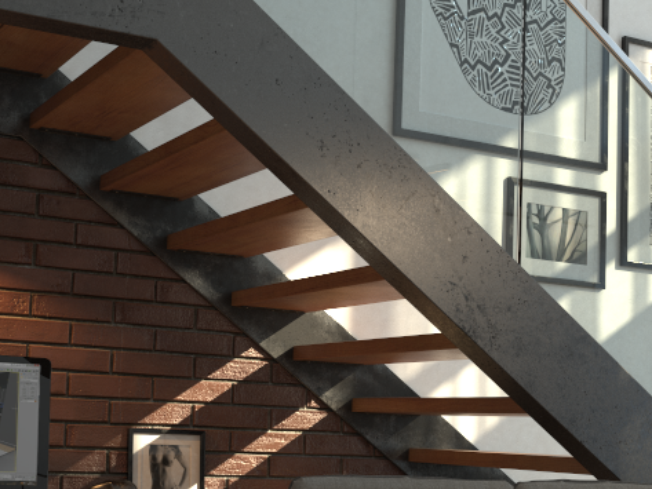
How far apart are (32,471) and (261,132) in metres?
1.37

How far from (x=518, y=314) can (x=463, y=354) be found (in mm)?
403

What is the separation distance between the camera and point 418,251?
3.23 metres

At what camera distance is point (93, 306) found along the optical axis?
403 centimetres

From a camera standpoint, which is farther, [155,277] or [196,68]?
[155,277]

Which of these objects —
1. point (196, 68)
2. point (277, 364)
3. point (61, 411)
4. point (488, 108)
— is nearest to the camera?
point (196, 68)

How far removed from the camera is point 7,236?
3918mm

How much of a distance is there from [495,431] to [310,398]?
829 millimetres

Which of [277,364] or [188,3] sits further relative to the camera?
[277,364]

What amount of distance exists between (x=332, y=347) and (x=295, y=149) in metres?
1.19

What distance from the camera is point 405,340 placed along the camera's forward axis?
12.2 feet

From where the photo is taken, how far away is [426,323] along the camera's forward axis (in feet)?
15.3

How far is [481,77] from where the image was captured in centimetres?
346

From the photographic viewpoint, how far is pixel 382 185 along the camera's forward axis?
10.5 ft

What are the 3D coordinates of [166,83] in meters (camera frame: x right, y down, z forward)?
(-0.45, -0.45, 3.42)

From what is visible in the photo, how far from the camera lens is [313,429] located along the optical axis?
14.4ft

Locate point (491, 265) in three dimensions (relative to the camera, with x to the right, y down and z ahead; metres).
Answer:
(0.45, 0.06, 3.35)

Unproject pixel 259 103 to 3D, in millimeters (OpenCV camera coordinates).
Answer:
(-165, -348, 3052)

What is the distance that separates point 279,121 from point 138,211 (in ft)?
3.93

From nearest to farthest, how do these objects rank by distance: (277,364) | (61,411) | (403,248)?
(403,248) → (61,411) → (277,364)

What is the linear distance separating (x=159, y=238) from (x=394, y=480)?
1.53m

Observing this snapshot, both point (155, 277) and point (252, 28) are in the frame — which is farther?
point (155, 277)

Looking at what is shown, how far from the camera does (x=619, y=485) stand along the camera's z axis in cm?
330
